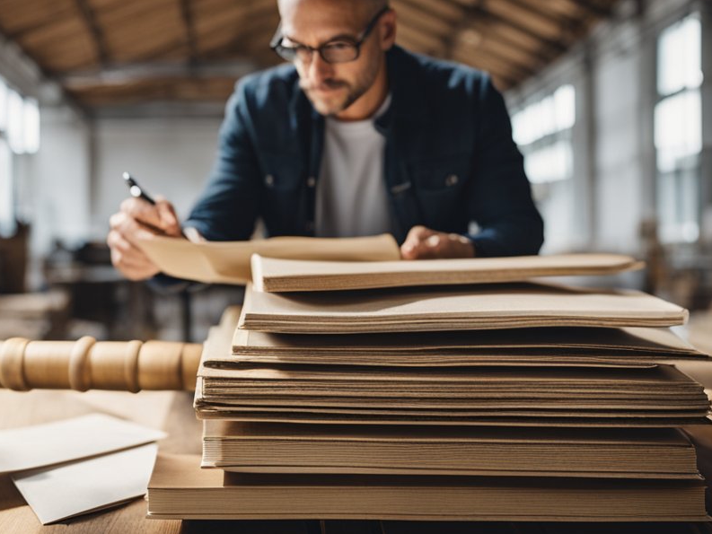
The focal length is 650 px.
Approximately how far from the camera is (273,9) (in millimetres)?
12072

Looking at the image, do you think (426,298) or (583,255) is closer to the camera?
(426,298)

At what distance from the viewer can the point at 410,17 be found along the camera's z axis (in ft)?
38.0

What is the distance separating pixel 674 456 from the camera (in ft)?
1.60

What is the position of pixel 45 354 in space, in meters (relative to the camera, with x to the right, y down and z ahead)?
(-0.30, 0.08, 0.61)

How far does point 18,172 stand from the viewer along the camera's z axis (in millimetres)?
11224

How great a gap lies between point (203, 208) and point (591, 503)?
103 cm

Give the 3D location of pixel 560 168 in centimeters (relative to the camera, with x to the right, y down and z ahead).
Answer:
(375, -184, 1242)

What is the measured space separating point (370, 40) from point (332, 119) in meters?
0.31

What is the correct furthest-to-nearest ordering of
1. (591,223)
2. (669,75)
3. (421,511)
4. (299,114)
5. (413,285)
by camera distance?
(591,223) > (669,75) > (299,114) > (413,285) > (421,511)

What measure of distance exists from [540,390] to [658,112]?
1013cm

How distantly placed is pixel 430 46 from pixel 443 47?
11.7 inches

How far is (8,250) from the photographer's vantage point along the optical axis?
6.93 m

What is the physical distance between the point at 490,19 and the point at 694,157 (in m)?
4.19

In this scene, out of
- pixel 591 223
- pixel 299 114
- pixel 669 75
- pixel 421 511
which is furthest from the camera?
pixel 591 223

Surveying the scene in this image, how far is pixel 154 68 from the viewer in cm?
1233

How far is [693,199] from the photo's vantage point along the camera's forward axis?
898cm

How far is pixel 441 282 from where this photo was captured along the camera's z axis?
553 millimetres

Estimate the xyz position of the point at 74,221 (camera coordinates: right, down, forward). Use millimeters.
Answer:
(-6582, -1067, 14719)

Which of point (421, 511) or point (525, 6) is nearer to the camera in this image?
point (421, 511)

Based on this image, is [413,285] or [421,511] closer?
[421,511]

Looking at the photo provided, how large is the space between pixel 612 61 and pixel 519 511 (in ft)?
36.6

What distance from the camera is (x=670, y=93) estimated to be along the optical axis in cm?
919
